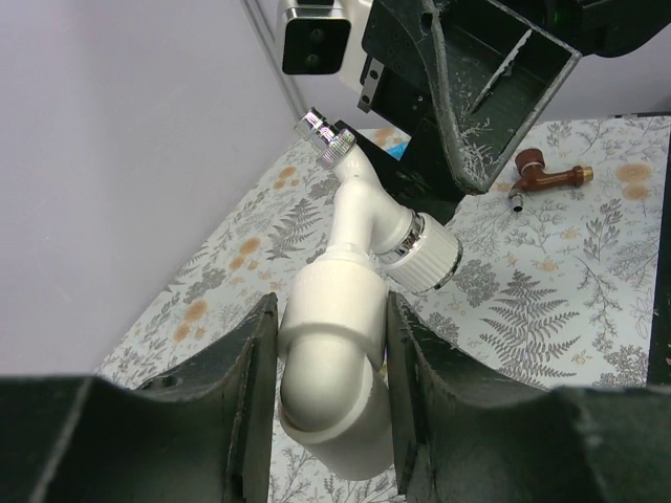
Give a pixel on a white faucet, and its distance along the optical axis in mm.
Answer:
(369, 215), 181 mm

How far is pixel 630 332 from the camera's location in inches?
15.96

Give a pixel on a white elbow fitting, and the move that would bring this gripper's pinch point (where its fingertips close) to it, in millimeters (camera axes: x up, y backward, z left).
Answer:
(333,367), offset (-14, 30, 0)

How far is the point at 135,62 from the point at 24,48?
0.503 ft

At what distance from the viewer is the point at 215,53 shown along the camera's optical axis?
78.1 cm

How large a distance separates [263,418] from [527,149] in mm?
602

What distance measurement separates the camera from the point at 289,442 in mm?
452

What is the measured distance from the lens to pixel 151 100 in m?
0.688

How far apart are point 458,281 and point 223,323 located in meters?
0.348

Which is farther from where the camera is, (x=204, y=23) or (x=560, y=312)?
(x=204, y=23)

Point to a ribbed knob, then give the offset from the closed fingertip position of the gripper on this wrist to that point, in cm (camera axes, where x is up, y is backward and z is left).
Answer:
(429, 255), offset (1.8, -6.2, -4.7)

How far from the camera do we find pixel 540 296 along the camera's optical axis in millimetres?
468

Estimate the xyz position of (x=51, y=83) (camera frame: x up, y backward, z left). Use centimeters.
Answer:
(23.7, -56.7, 40.5)

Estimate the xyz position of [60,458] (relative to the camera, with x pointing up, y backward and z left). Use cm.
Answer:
(-1.7, -3.4, 2.3)

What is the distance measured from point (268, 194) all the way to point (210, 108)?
197 millimetres

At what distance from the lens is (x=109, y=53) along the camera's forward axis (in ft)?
2.049

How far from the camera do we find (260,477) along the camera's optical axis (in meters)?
0.099

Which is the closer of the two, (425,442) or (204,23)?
(425,442)

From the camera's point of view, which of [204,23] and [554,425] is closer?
[554,425]

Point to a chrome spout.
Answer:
(327,135)

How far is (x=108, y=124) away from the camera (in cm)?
63.5
